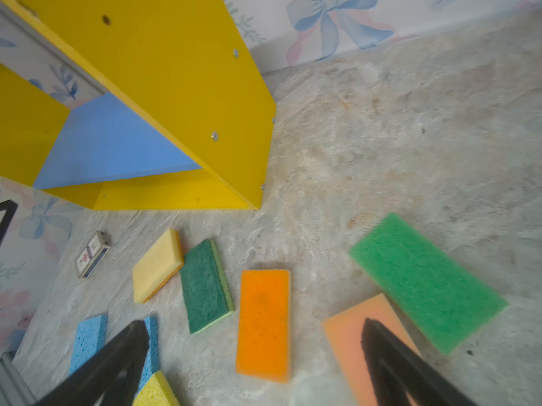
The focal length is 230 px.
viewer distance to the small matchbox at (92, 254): 48.7 centimetres
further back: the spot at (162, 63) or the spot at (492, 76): the spot at (492, 76)
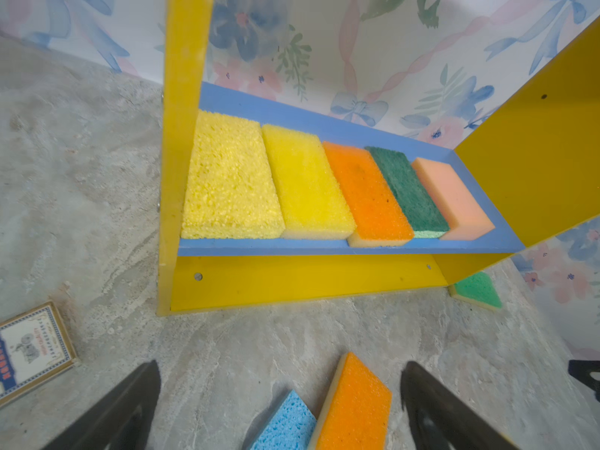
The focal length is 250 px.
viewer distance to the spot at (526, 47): 58.0 centimetres
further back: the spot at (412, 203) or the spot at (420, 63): the spot at (420, 63)
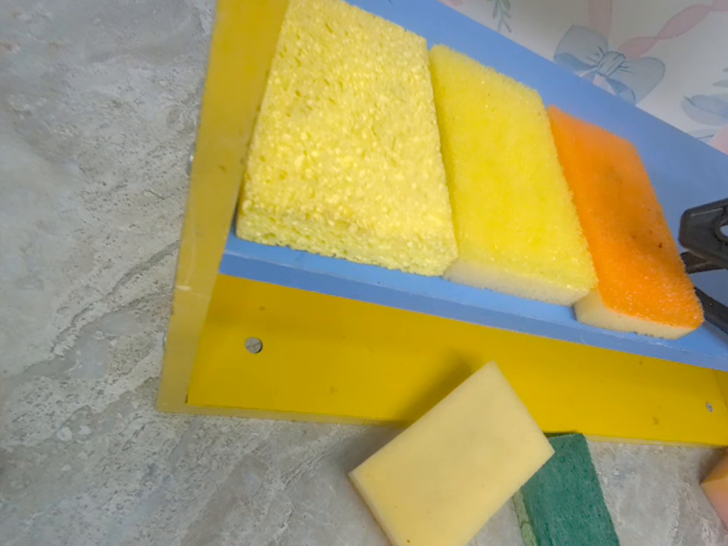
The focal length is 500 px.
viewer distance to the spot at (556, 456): 32.5 centimetres
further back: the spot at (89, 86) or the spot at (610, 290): the spot at (89, 86)
